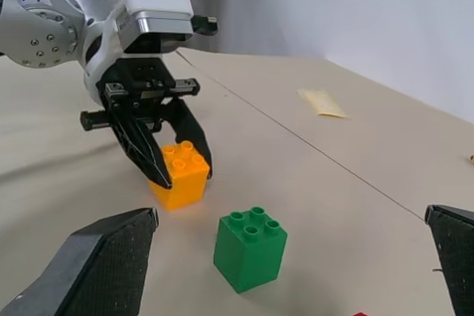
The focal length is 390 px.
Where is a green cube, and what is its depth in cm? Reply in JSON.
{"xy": [250, 238], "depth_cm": 22.4}
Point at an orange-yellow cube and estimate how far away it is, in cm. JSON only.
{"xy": [188, 169], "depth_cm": 28.7}
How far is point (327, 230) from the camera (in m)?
0.33
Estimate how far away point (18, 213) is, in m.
0.26
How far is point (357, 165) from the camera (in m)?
0.45
